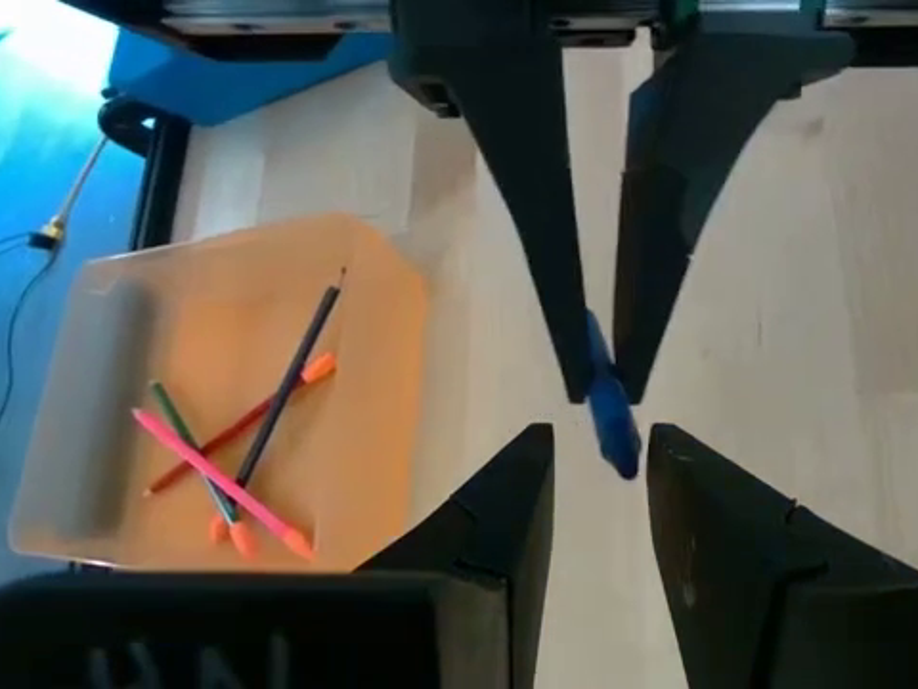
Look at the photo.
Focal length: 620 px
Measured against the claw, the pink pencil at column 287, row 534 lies left.
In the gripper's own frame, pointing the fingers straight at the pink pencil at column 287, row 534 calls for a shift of 15.9 centimetres to the left and 16.3 centimetres down.
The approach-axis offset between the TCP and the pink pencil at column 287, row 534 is 19.8 centimetres.
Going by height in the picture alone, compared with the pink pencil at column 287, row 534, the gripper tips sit higher.
